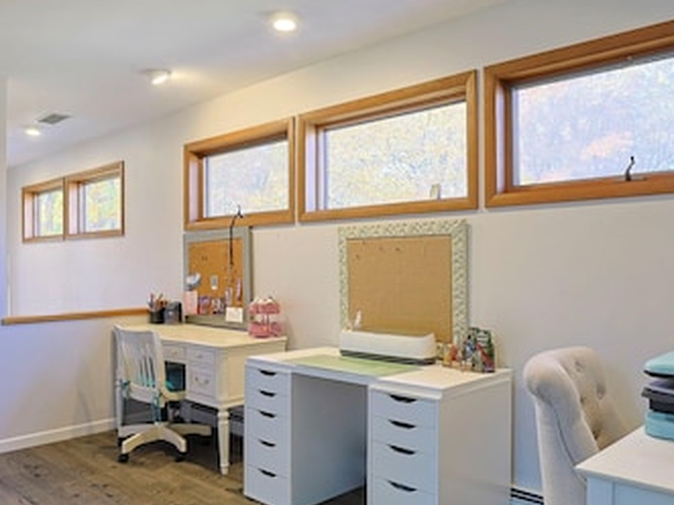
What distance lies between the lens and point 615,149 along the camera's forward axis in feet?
8.54

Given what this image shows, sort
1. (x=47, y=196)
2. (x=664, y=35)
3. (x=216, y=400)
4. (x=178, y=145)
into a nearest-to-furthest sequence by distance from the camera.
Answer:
(x=664, y=35) < (x=216, y=400) < (x=178, y=145) < (x=47, y=196)

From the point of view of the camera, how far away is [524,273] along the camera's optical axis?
2774 mm

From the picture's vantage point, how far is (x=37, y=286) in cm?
678

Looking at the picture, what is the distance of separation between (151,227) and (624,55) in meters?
3.79

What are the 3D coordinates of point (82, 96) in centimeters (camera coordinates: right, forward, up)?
(-189, 444, 115)

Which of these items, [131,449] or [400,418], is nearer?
[400,418]

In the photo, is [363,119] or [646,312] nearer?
[646,312]

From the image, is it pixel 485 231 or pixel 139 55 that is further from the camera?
pixel 139 55

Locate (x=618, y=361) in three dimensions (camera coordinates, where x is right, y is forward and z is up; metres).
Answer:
(1.18, 2.46, -0.46)

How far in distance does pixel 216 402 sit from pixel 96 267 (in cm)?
289

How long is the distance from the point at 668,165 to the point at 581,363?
3.20 feet

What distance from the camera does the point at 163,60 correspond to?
366cm

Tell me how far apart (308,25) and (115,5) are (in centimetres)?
96

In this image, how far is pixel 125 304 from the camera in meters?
5.35

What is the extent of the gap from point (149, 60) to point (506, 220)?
2.36m

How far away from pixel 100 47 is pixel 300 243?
5.35 ft

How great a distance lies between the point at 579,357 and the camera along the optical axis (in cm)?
211

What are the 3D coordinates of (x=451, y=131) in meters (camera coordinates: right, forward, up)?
(0.61, 3.17, 0.65)

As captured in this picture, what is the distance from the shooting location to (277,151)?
13.5 ft

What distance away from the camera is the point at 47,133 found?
565 centimetres

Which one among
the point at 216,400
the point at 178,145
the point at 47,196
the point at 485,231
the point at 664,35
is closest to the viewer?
the point at 664,35

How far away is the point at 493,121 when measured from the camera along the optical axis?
287 cm
